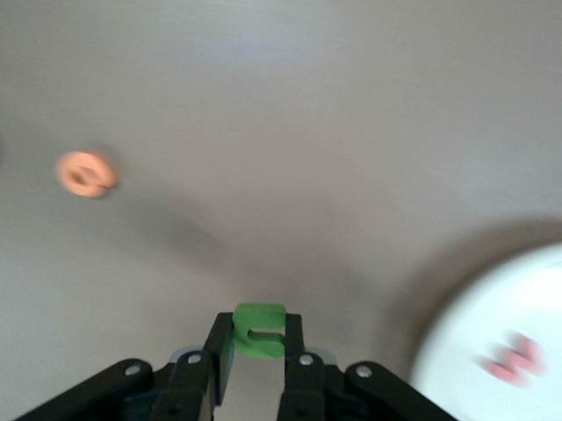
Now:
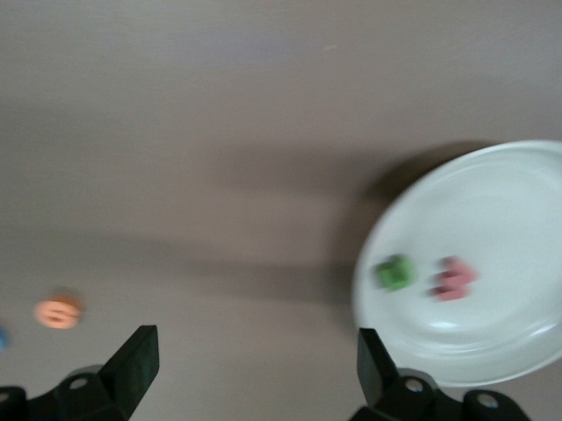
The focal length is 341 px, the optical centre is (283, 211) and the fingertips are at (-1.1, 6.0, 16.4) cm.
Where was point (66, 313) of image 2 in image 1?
[97, 178]
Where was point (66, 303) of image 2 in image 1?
[103, 165]
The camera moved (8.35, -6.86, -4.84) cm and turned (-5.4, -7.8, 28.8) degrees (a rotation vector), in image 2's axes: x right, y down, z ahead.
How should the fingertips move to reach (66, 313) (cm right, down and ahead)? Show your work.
Same point in image 1: (97, 178)
Lens distortion: small
Corrected for the turn = (97, 178) rotated by (5.4, 7.8, -28.8) degrees = (151, 227)
Parallax in y = 227 - 313 = -86 px
Pixels from centre = 227 - 211 = 16 px
Depth = (focal length * move down - pixels from centre * move ahead) / parallax = (341 * (-6.86) - 16 * (-4.84)) / (-86) = (-2339.26 - (-77.44)) / (-86) = -2261.82 / (-86) = 26.3 cm
Right of the camera: about -16.9 cm
Down from the camera: about 7.9 cm
From the fingertips = (right, down, depth) - fingertips = (-16.9, 7.9, 26.3) - (-1.1, 6.0, 16.4) = (-15.8, 1.9, 9.9) cm
Between the fingers? no
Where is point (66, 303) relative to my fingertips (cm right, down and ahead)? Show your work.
Same point in image 1: (103, 165)
Lens distortion: small
Corrected for the turn = (103, 165) rotated by (5.4, 7.8, -28.8) degrees = (149, 214)
Parallax in y = 214 - 303 = -89 px
Pixels from centre = 214 - 211 = 3 px
Depth = (focal length * move down - pixels from centre * move ahead) / parallax = (341 * (-6.86) - 3 * (-4.84)) / (-89) = (-2339.26 - (-14.52)) / (-89) = -2324.74 / (-89) = 26.1 cm
Right of the camera: about -16.8 cm
Down from the camera: about 7.2 cm
From the fingertips = (right, down, depth) - fingertips = (-16.8, 7.2, 26.1) - (-1.1, 6.0, 16.4) = (-15.7, 1.2, 9.7) cm
Between the fingers? no
